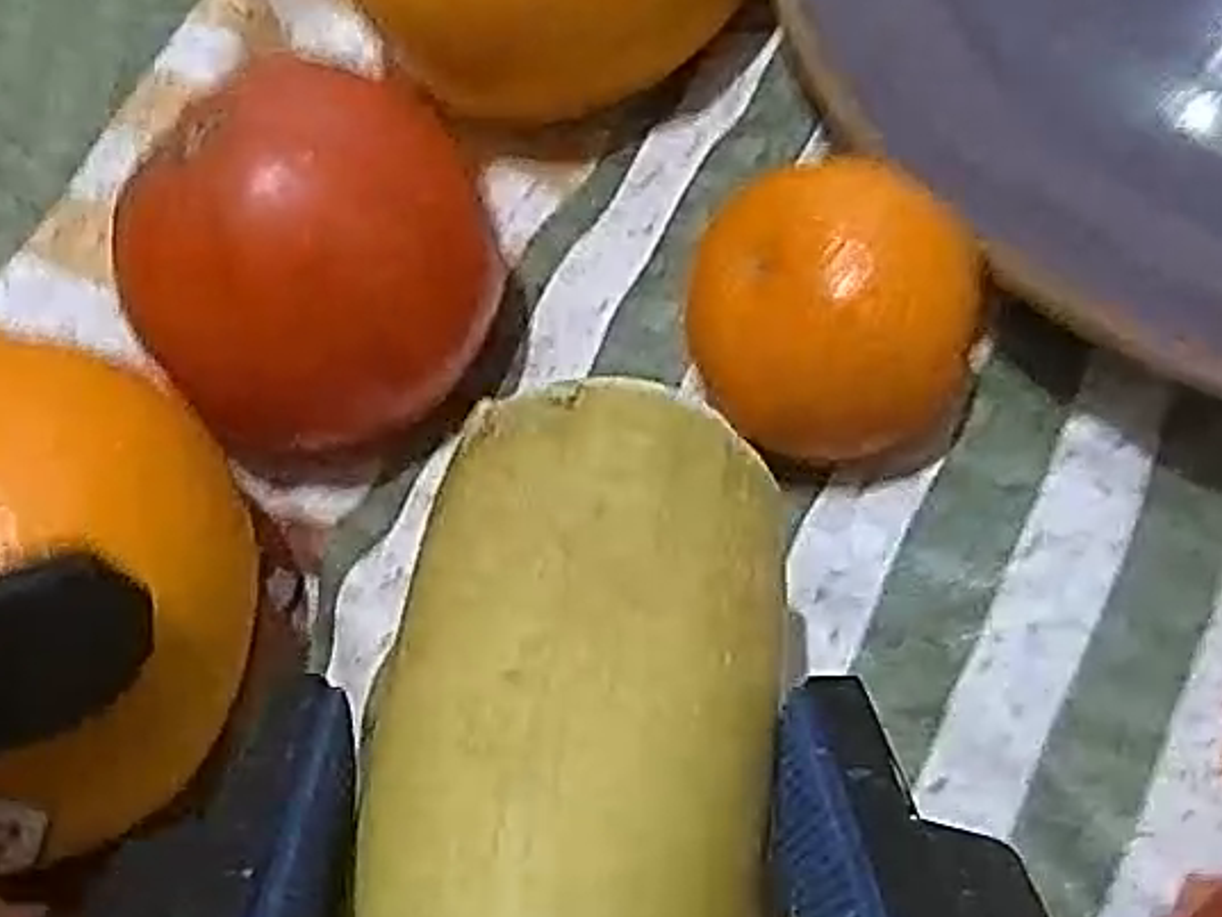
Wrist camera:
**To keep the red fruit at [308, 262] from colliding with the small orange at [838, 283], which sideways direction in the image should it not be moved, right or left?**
Right

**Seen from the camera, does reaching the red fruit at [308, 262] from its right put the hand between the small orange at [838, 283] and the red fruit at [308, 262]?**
Yes

